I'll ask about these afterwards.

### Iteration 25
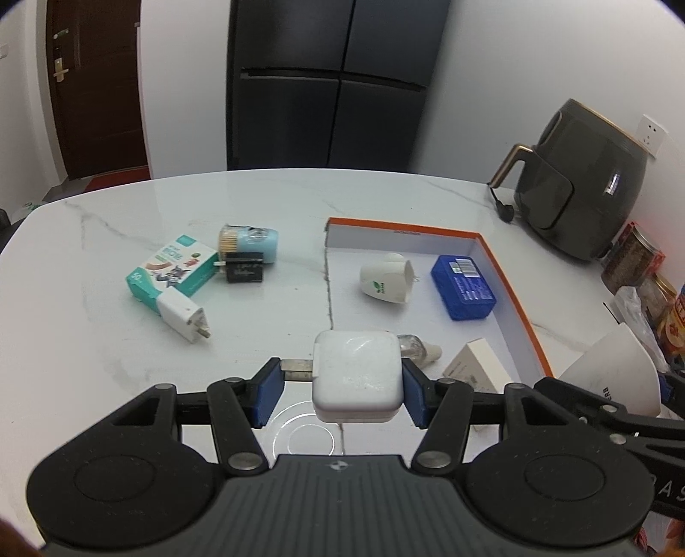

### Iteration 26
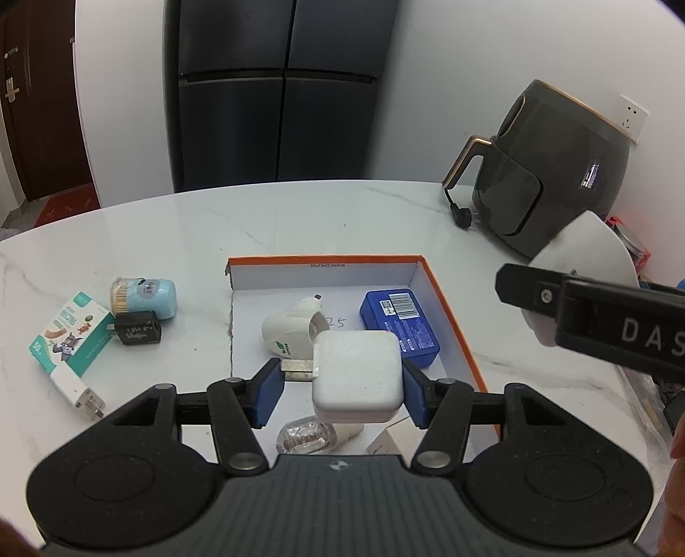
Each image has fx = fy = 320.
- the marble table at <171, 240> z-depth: 0.404 m
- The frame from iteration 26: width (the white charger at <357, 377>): 0.036 m
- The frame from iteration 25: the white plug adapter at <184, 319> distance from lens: 0.281 m
